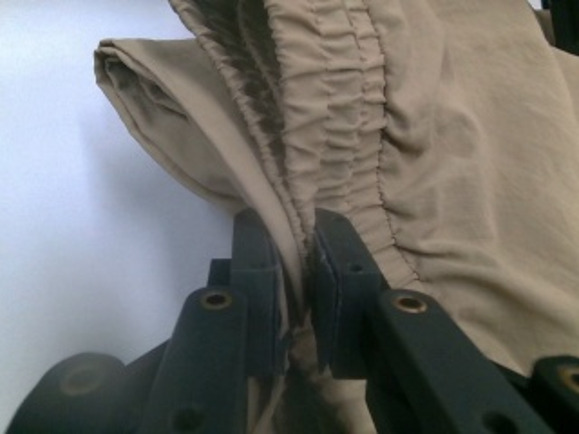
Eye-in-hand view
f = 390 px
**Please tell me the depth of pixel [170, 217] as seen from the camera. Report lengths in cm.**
Maybe 14.9 cm.

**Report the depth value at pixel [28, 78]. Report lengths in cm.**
The depth is 16.3 cm.

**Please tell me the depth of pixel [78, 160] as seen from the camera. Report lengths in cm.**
It's 15.1 cm away.

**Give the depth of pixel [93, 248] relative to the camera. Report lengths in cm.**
I'd estimate 13.7 cm.

